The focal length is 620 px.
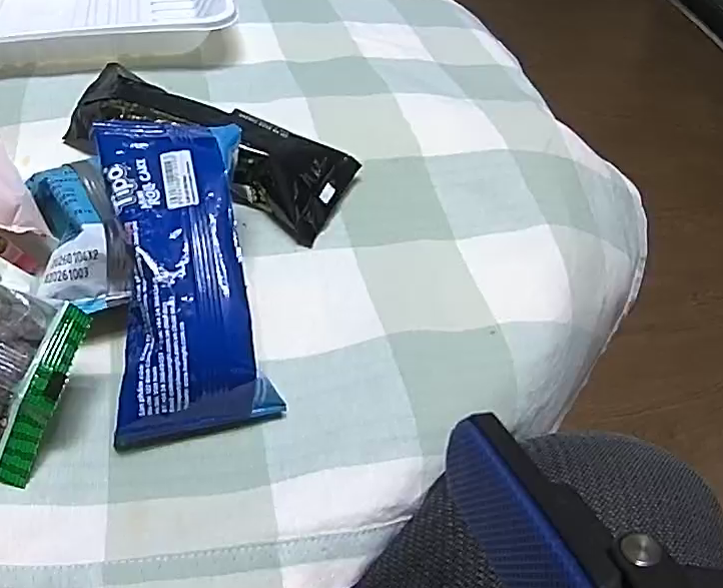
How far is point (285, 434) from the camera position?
0.213m

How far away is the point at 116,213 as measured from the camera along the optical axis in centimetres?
20.3

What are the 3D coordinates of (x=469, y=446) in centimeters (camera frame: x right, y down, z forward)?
(2.1, 2.8, 11.0)

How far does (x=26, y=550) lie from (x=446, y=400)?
0.520ft

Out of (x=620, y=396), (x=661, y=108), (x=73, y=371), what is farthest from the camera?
(x=661, y=108)

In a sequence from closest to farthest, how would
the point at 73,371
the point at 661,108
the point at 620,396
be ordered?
the point at 73,371, the point at 620,396, the point at 661,108

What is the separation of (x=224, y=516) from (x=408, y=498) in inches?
2.44

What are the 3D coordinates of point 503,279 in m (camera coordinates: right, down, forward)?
(0.067, -0.006, 0.284)

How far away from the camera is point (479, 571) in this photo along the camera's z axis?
0.523 ft

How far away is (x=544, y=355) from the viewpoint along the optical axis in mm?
269

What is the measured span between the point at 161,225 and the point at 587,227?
0.239 meters

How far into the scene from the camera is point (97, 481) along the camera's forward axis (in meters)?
0.184

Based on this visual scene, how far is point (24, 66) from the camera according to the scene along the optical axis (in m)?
0.315

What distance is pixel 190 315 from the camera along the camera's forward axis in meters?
0.195

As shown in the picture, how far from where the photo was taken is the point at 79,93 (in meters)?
0.310

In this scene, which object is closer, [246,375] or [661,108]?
[246,375]

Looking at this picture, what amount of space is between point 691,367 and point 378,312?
37.88 inches

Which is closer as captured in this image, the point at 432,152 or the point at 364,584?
the point at 364,584

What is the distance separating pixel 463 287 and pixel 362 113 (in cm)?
12.7

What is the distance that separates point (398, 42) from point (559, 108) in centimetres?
111.2

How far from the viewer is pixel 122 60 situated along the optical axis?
335mm

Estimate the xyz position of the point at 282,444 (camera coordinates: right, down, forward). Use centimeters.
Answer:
(-2.6, 5.2, 20.9)

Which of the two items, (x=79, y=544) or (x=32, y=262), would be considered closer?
(x=79, y=544)
